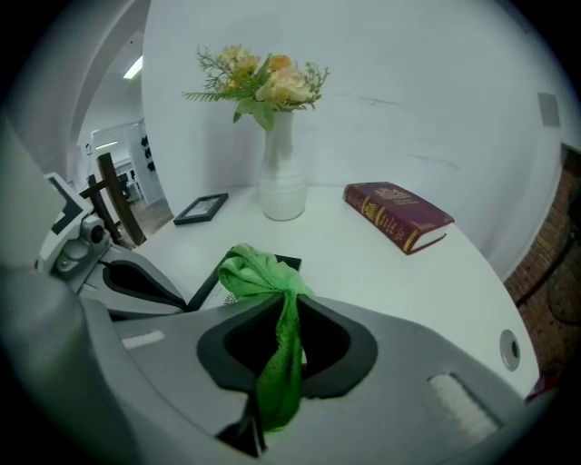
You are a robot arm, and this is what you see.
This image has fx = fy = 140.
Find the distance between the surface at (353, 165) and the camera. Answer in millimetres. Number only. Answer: 401
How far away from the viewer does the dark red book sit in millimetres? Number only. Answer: 196
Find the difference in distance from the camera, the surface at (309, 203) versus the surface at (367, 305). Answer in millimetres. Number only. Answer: 213
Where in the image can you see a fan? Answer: Fan not found.
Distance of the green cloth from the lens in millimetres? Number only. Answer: 118
